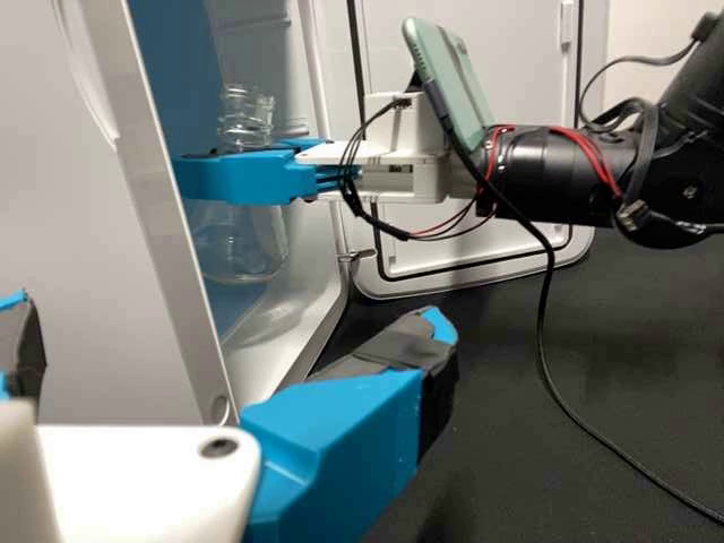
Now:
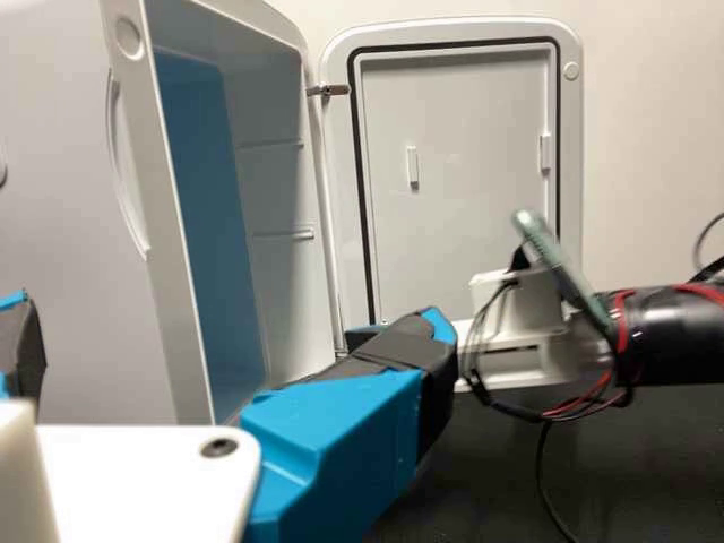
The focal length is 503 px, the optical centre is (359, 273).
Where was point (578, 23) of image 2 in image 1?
out of view
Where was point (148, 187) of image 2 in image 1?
[108, 60]
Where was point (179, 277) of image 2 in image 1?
[158, 172]
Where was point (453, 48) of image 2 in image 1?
out of view
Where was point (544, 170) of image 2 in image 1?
[564, 44]
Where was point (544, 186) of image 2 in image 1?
[563, 62]
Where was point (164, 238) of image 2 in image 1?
[135, 124]
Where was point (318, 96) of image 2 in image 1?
out of view
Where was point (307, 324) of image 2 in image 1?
[306, 228]
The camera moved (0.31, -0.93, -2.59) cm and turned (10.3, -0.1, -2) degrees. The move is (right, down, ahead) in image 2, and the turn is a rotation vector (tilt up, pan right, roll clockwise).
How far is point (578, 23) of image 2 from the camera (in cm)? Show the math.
Match in image 1: out of view, so can't triangulate
Depth ≈ 57.5 cm
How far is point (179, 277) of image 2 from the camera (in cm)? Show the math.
Match in image 1: (158, 172)
Lens distortion: small
Without the rotation = (158, 172) rotated by (-10.3, 0.1, 2) degrees = (165, 257)
Shift in y = 257 − 277 = -20 px
Pixels from centre = 257 − 273 = -16 px
Depth = (focal length × move down − pixels from centre × move ahead) ÷ shift = (503 × (-0.93) − (-16) × (-2.59)) ÷ (-20) = (-467.79 − 41.44) ÷ (-20) = -509.23 ÷ (-20) = 25.5 cm
